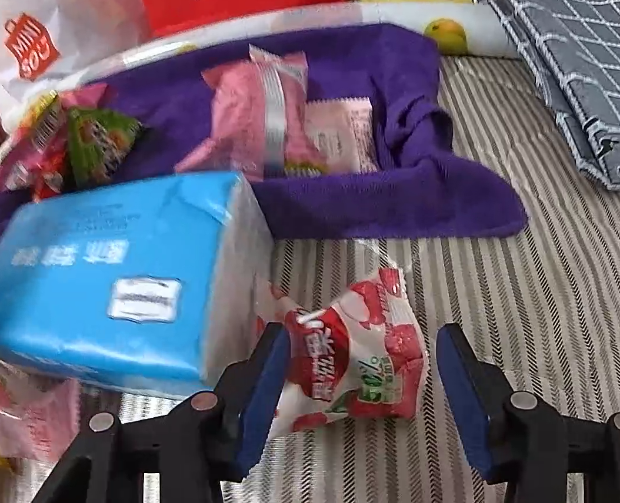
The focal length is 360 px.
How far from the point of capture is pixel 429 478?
0.11 metres

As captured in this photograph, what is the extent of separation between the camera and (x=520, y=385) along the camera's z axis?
124 mm

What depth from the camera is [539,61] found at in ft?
0.70

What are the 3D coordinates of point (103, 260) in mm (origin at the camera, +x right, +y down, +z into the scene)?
(-79, 4, 122)

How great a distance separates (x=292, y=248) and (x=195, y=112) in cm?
17.1

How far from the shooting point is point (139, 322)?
0.11 metres

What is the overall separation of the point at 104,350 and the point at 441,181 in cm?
15.4

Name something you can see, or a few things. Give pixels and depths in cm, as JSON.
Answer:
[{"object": "blue tissue pack", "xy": [110, 272], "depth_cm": 11.8}]

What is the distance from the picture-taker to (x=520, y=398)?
68 mm

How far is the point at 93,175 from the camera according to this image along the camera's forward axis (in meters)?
0.23

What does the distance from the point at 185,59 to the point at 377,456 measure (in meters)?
0.35

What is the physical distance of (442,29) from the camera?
0.27 m

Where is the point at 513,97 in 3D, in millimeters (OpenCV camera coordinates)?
(165, -129, 247)

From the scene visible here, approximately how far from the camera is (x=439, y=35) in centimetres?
27.0

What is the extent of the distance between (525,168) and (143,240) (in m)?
0.22

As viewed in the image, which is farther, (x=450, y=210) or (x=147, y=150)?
(x=147, y=150)

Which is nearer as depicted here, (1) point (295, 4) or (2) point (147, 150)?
(2) point (147, 150)

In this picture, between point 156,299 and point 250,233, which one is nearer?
point 156,299
